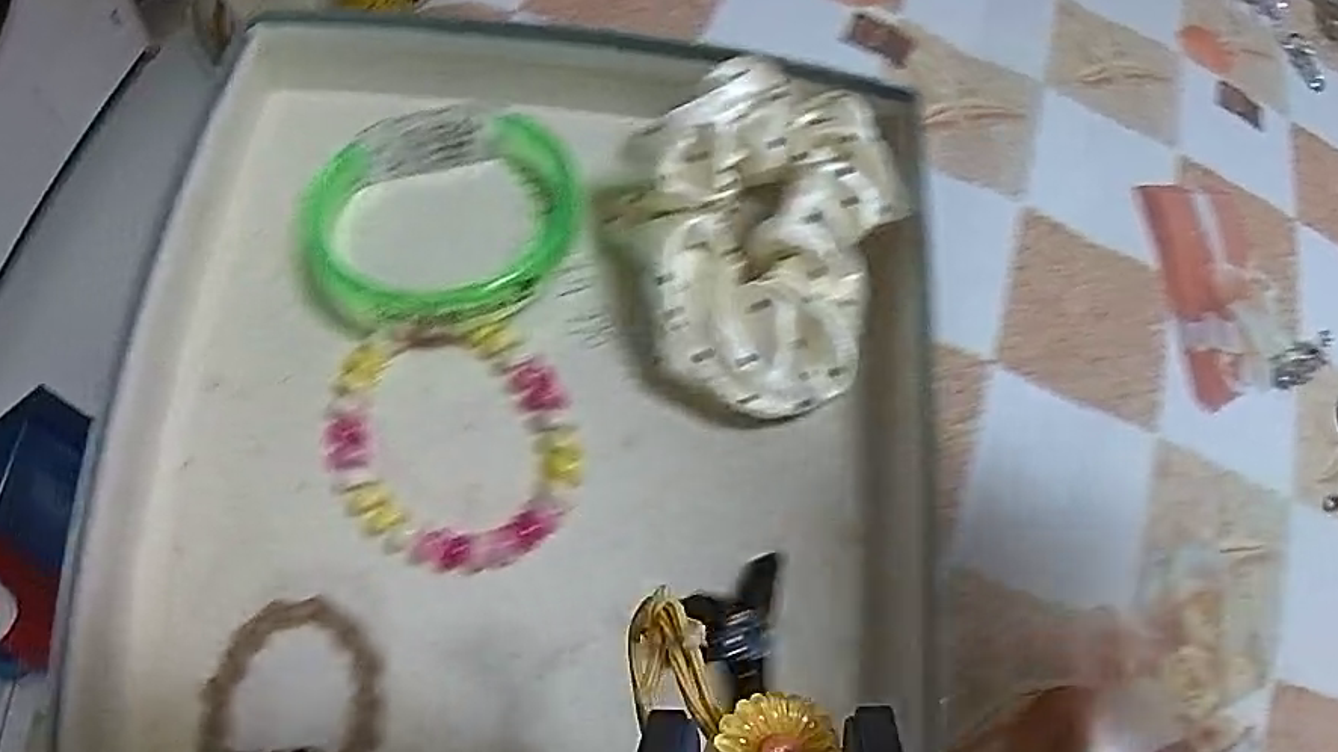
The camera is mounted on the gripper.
Q: Which half of the photo could be discarded by mistake without losing the part of the white tray at x=213, y=511, right or left?
A: right
Q: As a diptych made by cutting this image in two, which panel shows the part of the white tray at x=213, y=511, right or left?
A: left
